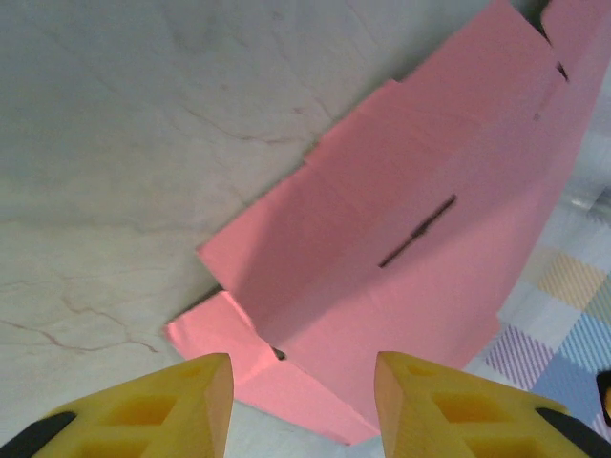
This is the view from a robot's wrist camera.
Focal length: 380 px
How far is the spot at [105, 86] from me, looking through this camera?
7.1 centimetres.

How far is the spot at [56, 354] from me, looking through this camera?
9.0 centimetres.

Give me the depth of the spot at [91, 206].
7.9 centimetres.

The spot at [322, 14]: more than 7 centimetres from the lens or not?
Yes.

